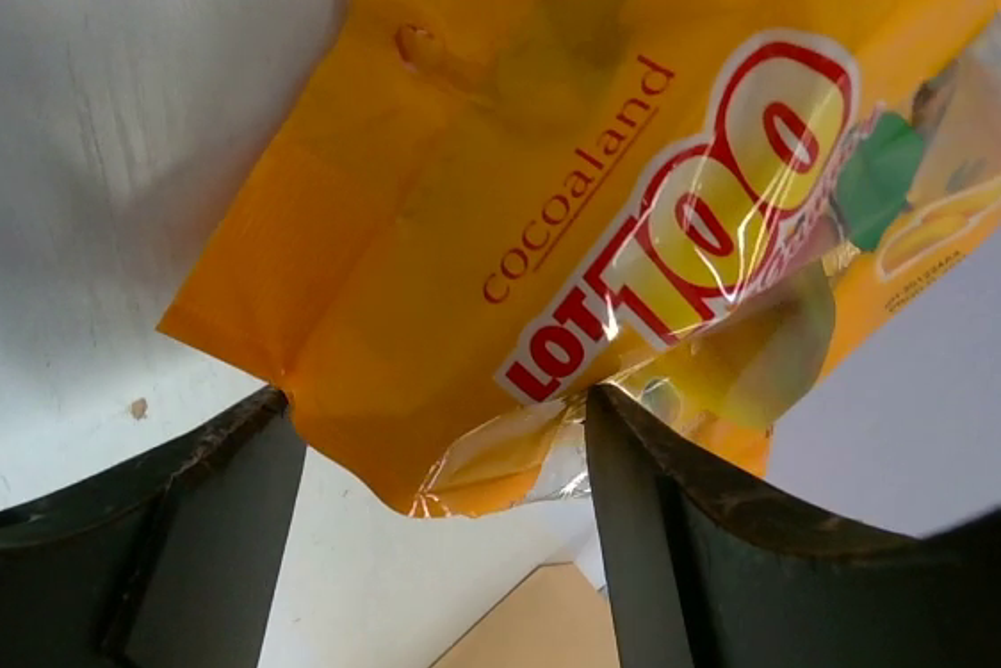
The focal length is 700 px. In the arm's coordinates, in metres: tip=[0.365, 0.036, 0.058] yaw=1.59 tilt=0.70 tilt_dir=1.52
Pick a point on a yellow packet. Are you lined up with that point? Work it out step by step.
Yellow packet: at (633, 130)
Where the gripper would land if lowered vertically: (442, 390)
Error right in the picture ≈ 0.026 m
Error up in the picture ≈ 0.065 m
Picture right, in the arm's axes = (cos(yaw), sin(yaw)) = (cos(1.59), sin(1.59)) = (-0.019, 1.000)
Picture up, in the arm's axes = (-sin(yaw), cos(yaw)) = (-1.000, -0.019)
Move = error right × picture right + error up × picture up = 0.026 × (-0.019, 1.000) + 0.065 × (-1.000, -0.019) = (-0.065, 0.025) m
Goal = tip + move = (0.365, 0.036) + (-0.065, 0.025) = (0.300, 0.061) m
Length of the move = √((-0.065)² + 0.025²) = 0.070 m
Lined up (within 0.02 m)? 0.070 ≥ 0.02, so no
